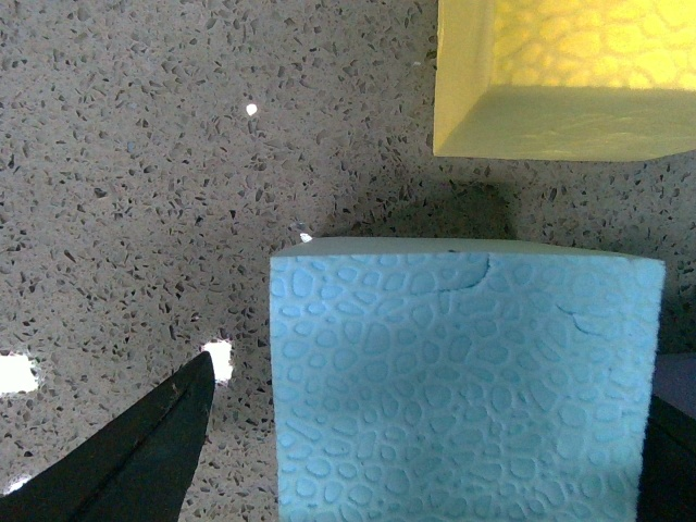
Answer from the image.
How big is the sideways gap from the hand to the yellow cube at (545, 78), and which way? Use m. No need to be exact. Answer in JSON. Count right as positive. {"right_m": 0.02}
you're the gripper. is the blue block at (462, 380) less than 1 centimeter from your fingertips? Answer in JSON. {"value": false}
